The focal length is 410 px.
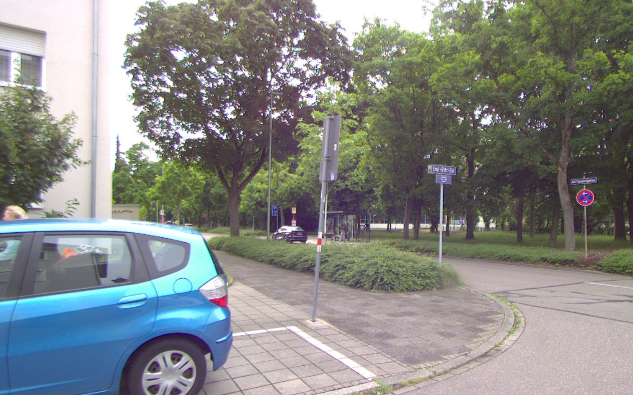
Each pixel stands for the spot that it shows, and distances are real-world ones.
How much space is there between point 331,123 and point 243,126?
15415 mm

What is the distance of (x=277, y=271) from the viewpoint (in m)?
11.6

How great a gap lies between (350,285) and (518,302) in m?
3.60

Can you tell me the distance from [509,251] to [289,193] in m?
29.7

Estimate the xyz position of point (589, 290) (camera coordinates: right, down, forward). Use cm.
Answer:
(644, 211, 921)

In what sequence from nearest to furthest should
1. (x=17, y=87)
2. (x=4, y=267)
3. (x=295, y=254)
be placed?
(x=4, y=267) → (x=17, y=87) → (x=295, y=254)

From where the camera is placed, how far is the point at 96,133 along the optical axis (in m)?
11.3

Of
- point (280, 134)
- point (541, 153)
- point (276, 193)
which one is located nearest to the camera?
point (541, 153)

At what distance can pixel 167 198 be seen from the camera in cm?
4531

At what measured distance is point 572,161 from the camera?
2089 centimetres

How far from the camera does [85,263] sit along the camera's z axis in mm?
4491

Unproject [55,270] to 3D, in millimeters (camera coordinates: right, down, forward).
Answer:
(-2400, 649, 3956)

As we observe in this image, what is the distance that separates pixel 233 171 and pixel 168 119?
4.36 metres

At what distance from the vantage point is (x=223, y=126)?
24.3 m

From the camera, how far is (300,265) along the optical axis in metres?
12.5

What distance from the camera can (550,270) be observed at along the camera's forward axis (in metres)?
13.0

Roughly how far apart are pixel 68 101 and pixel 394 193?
25340 mm

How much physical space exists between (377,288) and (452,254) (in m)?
12.6

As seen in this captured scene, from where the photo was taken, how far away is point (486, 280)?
428 inches

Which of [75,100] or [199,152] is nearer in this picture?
[75,100]

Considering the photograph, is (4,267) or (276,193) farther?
(276,193)

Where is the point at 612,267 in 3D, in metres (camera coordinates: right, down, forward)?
(10.40, 2.36, 13.68)

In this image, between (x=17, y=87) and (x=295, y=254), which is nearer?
(x=17, y=87)
